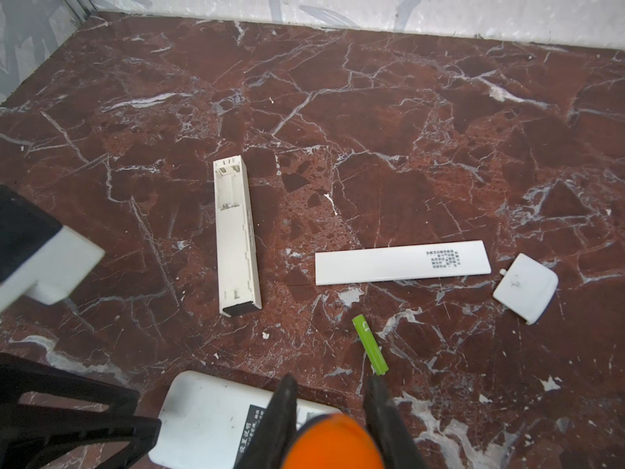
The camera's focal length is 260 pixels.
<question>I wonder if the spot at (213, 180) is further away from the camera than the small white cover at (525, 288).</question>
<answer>Yep.</answer>
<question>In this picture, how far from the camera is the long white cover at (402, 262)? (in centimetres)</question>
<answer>I'd say 23.0 centimetres.</answer>
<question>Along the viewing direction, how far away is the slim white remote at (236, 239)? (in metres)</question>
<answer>It's roughly 0.241 metres from the lens.</answer>
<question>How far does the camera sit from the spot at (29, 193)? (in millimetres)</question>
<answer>326 millimetres, roughly.</answer>
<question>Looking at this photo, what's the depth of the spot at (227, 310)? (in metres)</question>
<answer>It's roughly 0.220 metres from the lens.</answer>
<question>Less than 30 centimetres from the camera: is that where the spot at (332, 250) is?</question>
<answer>Yep.</answer>
